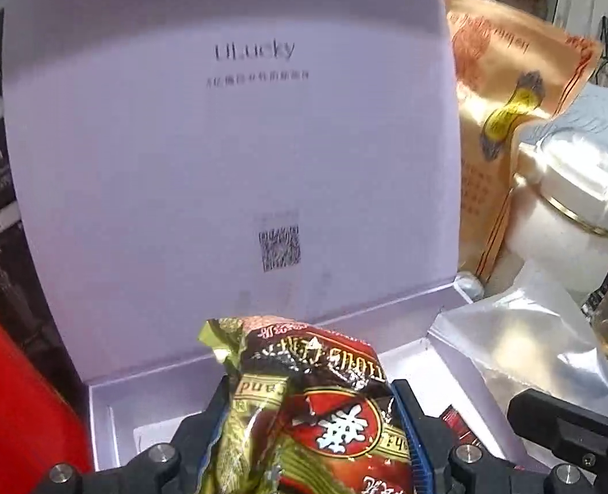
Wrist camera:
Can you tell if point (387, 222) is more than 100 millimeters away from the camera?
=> Yes.
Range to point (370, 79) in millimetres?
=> Approx. 153 millimeters.
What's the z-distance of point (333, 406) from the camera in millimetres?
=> Approx. 77 millimeters.
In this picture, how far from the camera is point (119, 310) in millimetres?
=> Approx. 139 millimeters.
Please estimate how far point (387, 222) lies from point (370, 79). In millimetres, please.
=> Approx. 72 millimeters.
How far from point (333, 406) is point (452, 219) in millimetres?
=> Approx. 151 millimeters.
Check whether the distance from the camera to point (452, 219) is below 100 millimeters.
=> No.
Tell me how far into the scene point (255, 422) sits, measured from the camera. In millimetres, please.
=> Approx. 71 millimeters.
